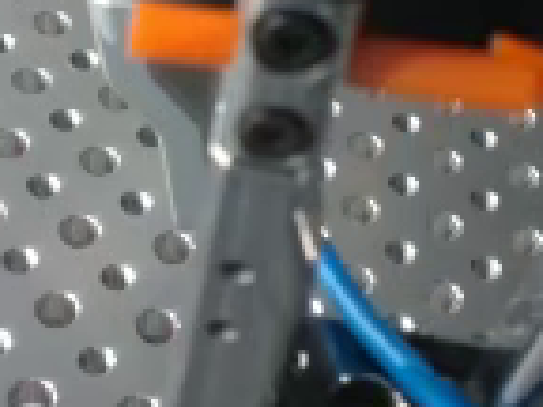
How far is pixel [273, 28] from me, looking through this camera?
5.7 cm
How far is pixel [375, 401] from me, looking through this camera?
9.4 cm
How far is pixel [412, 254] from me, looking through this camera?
25.8 cm
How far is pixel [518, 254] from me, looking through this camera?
26.2 cm
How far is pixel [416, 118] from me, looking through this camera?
28.2 cm
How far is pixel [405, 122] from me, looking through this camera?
28.2 cm
